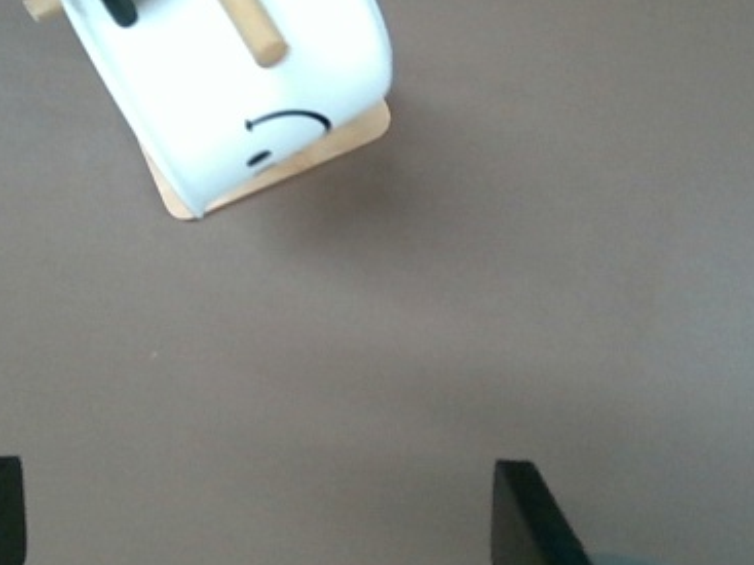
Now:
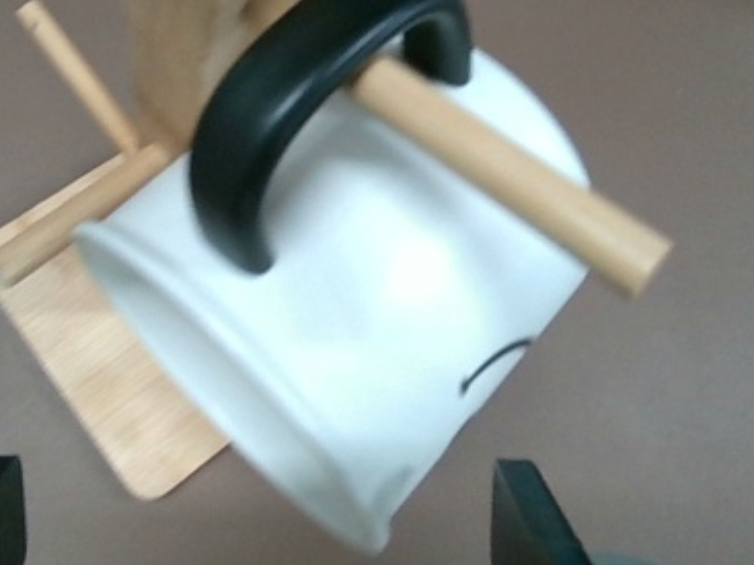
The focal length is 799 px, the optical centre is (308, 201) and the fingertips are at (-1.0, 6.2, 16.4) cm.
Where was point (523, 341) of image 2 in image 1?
[306, 112]
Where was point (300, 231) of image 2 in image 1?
[157, 8]
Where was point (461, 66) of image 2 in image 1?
out of view
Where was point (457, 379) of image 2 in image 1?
[243, 120]
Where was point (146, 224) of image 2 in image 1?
out of view
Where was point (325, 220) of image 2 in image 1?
[173, 4]
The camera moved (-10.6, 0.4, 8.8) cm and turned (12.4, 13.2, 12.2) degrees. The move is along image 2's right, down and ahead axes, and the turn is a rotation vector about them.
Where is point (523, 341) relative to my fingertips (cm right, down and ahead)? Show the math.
Match in image 1: (306, 112)
Lens distortion: small
Corrected for the turn = (306, 112) rotated by (-12.4, -13.2, -12.2) degrees = (118, 308)
Shift in x = 118 − 523 = -405 px
Pixels from centre = 118 − 308 = -190 px
Depth = (focal length × move right − pixels from centre × move ahead) ÷ shift = (799 × (-10.6) − (-190) × 8.8) ÷ (-405) = (-8469.4 − (-1672)) ÷ (-405) = -6797.4 ÷ (-405) = 16.8 cm
Right of the camera = (x − centre x) × depth ÷ focal length = (523 − 308) × 16.8 ÷ 799 = 4.5 cm
Down from the camera = (y − centre y) × depth ÷ focal length = (341 − 201) × 16.8 ÷ 799 = 2.9 cm
Offset = (right, down, depth) − fingertips = (4.5, 2.9, 16.8) − (-1.0, 6.2, 16.4) = (5.5, -3.3, 0.4) cm
Would the fingertips close on that exact spot? no
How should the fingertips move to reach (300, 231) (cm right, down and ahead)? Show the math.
Match in image 1: (157, 8)
Lens distortion: small
Corrected for the turn = (157, 8) rotated by (-12.4, -13.2, -12.2) degrees = (-61, 234)
Shift in x = -61 − 300 = -361 px
Pixels from centre = -61 − 308 = -369 px
Depth = (focal length × move right − pixels from centre × move ahead) ÷ shift = (799 × (-10.6) − (-369) × 8.8) ÷ (-361) = (-8469.4 − (-3247.2)) ÷ (-361) = -5222.2 ÷ (-361) = 14.5 cm
Right of the camera = (x − centre x) × depth ÷ focal length = (300 − 308) × 14.5 ÷ 799 = -0.1 cm
Down from the camera = (y − centre y) × depth ÷ focal length = (231 − 201) × 14.5 ÷ 799 = 0.5 cm
Offset = (right, down, depth) − fingertips = (-0.1, 0.5, 14.5) − (-1.0, 6.2, 16.4) = (0.9, -5.7, -1.9) cm
Would the fingertips close on that exact spot? no
